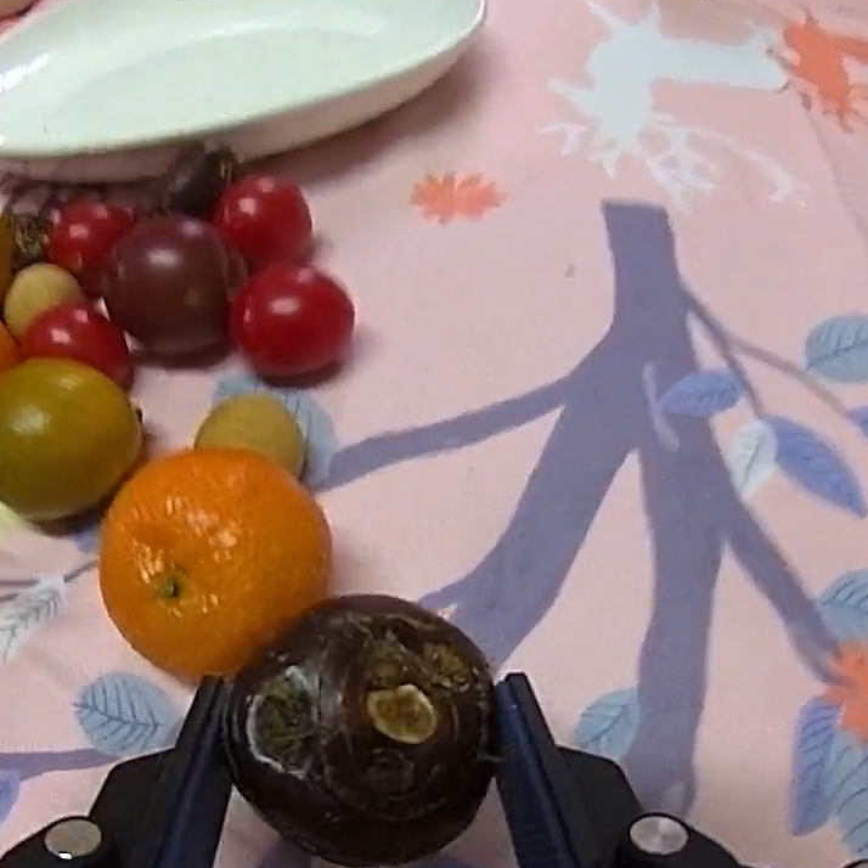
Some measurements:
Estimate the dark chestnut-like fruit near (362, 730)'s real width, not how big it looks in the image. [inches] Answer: To fit around the dark chestnut-like fruit near (362, 730), the fingers should spread 1.6 inches.
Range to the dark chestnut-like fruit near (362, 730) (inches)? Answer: The distance from the camera to the dark chestnut-like fruit near (362, 730) is 4.0 inches.
